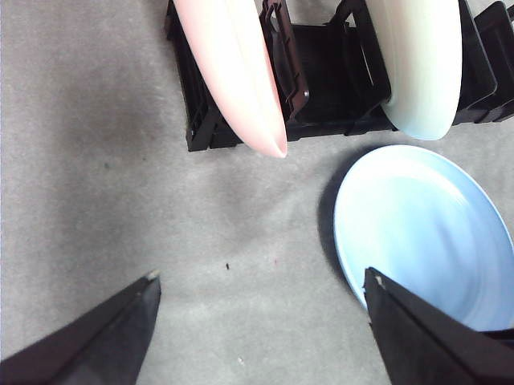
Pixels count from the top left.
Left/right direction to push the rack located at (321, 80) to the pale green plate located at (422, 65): right.
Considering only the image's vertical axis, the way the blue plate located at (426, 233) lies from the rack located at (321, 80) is down.
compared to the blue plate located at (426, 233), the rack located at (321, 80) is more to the left in this shot.
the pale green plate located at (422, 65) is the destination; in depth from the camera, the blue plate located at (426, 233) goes closer
